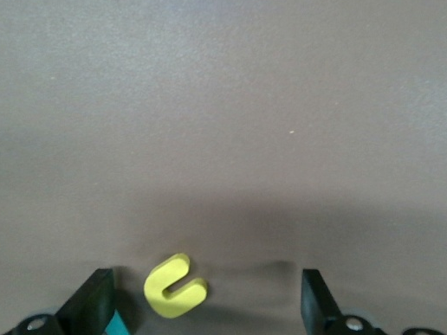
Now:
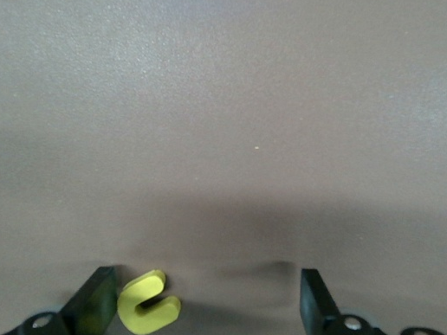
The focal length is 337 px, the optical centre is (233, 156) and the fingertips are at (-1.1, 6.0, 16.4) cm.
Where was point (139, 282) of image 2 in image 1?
[164, 266]
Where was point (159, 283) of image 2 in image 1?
[184, 266]
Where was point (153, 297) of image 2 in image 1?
[179, 280]
